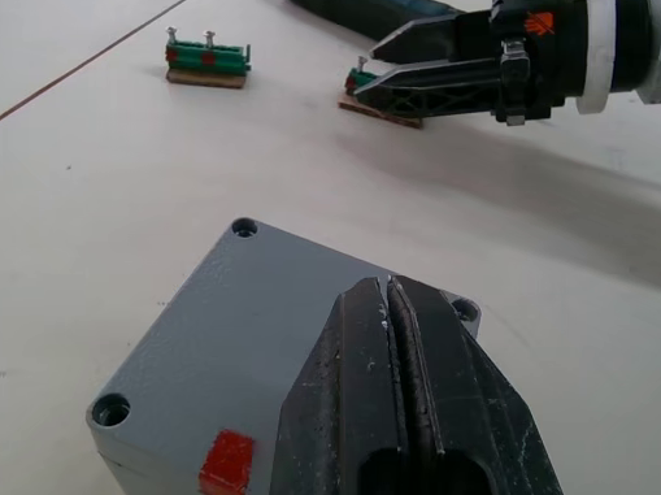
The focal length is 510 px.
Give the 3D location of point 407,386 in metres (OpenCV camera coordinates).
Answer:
(0.010, 0.018, 0.067)

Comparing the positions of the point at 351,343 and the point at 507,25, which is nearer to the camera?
the point at 351,343

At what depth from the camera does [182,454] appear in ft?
0.341

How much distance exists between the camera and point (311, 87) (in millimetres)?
313

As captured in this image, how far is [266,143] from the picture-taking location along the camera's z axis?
26.8 centimetres

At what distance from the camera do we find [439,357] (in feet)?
0.222

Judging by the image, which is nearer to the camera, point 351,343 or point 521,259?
point 351,343

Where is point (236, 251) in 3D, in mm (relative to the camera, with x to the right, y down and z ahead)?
(-26, 1, 144)

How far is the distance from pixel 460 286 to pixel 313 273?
99mm

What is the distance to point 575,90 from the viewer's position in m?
0.243

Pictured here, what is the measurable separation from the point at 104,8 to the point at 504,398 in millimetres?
375

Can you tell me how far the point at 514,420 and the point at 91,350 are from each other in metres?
0.153

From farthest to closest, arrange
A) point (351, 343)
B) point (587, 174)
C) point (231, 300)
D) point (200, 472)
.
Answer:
1. point (587, 174)
2. point (231, 300)
3. point (200, 472)
4. point (351, 343)

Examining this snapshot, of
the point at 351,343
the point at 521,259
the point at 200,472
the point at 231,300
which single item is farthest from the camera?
the point at 521,259

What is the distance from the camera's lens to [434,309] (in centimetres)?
7.8

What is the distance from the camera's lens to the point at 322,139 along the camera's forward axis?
0.912 feet

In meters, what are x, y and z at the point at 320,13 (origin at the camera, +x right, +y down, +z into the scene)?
(-0.008, -0.173, 0.380)

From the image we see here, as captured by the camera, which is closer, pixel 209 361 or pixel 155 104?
pixel 209 361

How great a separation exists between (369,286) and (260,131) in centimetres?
20.3

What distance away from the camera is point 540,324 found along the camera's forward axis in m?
0.213

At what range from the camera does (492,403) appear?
6.4cm

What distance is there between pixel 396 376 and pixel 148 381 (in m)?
0.069

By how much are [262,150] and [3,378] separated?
15.4cm
